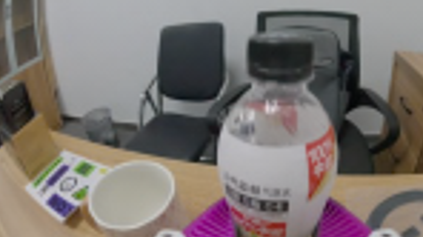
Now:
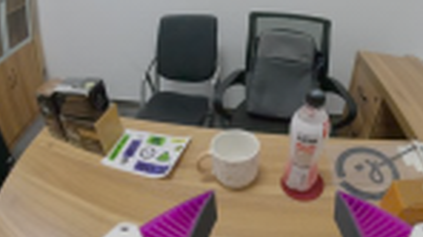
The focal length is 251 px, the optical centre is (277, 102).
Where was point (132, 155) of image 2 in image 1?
[53, 185]
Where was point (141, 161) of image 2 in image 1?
[57, 194]
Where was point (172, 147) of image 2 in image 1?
[97, 180]
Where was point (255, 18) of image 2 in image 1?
[265, 19]
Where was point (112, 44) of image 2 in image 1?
[119, 62]
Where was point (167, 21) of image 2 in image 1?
[167, 32]
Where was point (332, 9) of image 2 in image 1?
[361, 8]
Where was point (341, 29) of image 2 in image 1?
[373, 32]
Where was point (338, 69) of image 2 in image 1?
[372, 77]
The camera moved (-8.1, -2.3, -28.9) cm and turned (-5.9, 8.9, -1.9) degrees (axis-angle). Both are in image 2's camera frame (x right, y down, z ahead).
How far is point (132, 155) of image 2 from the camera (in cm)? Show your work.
Same point in image 1: (53, 185)
Lens distortion: too large to triangulate
Depth by eye ~ 50.3 cm
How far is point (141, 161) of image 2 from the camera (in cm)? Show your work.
Same point in image 1: (57, 194)
Lens distortion: too large to triangulate
Depth by eye ~ 49.4 cm
